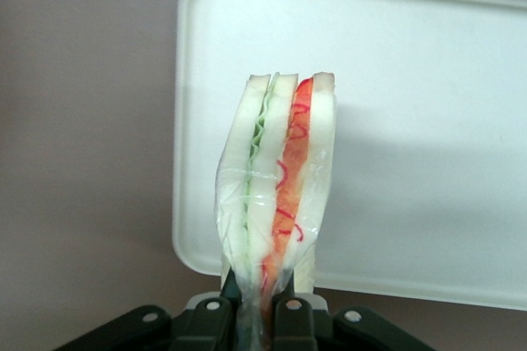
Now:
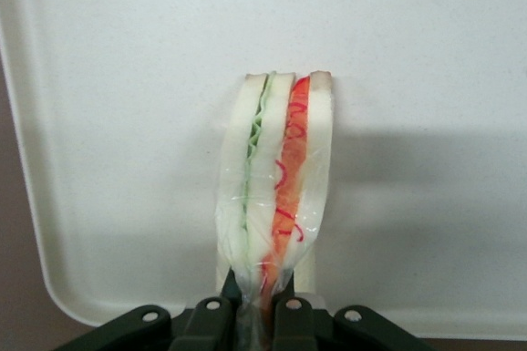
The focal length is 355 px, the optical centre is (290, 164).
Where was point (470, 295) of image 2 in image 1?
[452, 274]
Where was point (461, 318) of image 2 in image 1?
[445, 289]
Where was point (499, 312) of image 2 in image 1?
[469, 287]
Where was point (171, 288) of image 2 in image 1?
hidden
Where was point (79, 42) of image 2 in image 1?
[229, 88]
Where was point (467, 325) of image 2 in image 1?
[448, 293]
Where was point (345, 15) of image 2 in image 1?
[399, 94]
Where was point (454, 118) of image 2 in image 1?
[456, 163]
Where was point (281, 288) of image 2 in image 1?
on the gripper
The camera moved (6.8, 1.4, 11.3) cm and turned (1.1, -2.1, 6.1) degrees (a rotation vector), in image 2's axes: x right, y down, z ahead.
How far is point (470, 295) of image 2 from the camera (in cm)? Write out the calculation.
Same point in image 1: (452, 274)
Lens distortion: small
Without the rotation = (452, 274) rotated by (-1.1, 2.1, -6.1) degrees = (480, 265)
Disparity in y = 265 - 295 = -30 px
Pixels from centre = 265 - 164 = 101 px
Depth = (focal length × move down - pixels from centre × move ahead) / disparity = (355 × 1.4 - 101 × 11.3) / (-30) = (497 - 1141.3) / (-30) = -644.3 / (-30) = 21.5 cm
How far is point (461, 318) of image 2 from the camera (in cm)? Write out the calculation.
Same point in image 1: (445, 289)
Lens distortion: small
Without the rotation = (445, 289) rotated by (-1.1, 2.1, -6.1) degrees = (475, 281)
Disparity in y = 281 - 318 = -37 px
Pixels from centre = 281 - 164 = 117 px
Depth = (focal length × move down - pixels from centre × move ahead) / disparity = (355 × 1.4 - 117 × 11.3) / (-37) = (497 - 1322.1) / (-37) = -825.1 / (-37) = 22.3 cm
